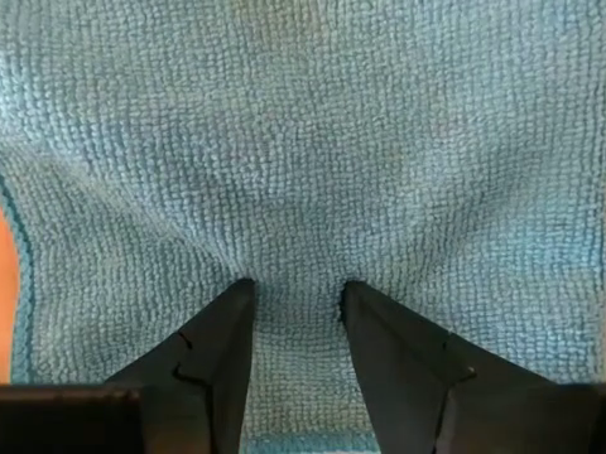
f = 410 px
In this image, the depth of the blue towel at pixel (293,270) is roughly 10.5 centimeters.
In this image, the depth of the point at (504,32) is roughly 9.9 centimeters.
In this image, the depth of the point at (261,104) is roughly 9.6 centimeters.
In this image, the depth of the point at (186,419) is roughly 4.4 centimeters.
In this image, the depth of the point at (529,240) is roughly 10.9 centimeters.
In this image, the depth of the point at (145,119) is roughly 9.2 centimeters.
